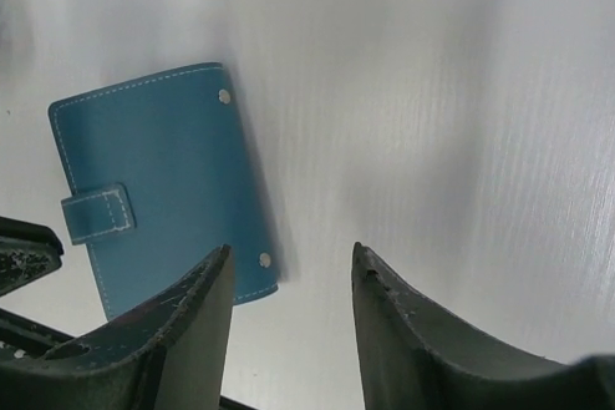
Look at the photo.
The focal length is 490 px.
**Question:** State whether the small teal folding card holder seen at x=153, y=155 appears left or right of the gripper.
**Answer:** Left

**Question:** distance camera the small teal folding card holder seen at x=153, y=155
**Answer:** 21.2 centimetres

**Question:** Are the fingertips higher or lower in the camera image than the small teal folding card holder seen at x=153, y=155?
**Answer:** Lower

